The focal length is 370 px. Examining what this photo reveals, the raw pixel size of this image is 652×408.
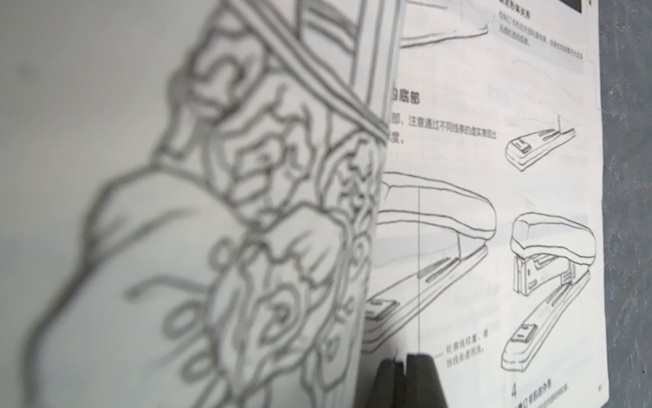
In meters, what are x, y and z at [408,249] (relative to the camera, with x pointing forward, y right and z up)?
(0.103, 0.024, -0.012)

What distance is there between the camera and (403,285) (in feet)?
0.336

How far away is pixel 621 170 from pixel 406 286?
23.0cm

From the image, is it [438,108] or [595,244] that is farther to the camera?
[595,244]

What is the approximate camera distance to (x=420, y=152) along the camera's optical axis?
10.5 cm

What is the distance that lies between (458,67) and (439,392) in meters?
0.089

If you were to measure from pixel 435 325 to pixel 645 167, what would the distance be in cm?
28.0

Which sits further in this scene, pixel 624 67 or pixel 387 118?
pixel 624 67

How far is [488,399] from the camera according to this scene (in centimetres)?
12.7

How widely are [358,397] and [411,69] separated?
0.083 metres

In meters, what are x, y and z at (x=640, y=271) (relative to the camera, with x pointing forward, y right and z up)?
(0.245, 0.238, -0.049)

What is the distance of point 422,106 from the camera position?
10.5cm

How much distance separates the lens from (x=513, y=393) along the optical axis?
133 millimetres

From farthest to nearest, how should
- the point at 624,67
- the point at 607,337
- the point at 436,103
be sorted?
1. the point at 624,67
2. the point at 607,337
3. the point at 436,103

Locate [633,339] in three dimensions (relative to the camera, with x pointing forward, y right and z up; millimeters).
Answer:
(231, 216, -90)

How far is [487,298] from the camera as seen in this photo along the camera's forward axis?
123mm

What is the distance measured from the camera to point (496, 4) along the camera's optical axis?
0.406 ft

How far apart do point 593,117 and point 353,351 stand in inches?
6.80

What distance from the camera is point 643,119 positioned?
260mm

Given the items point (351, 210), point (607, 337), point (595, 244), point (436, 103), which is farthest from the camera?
point (607, 337)

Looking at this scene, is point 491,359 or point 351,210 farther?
point 491,359

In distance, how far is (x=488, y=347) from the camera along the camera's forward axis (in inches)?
4.88

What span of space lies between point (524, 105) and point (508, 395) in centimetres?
10.3
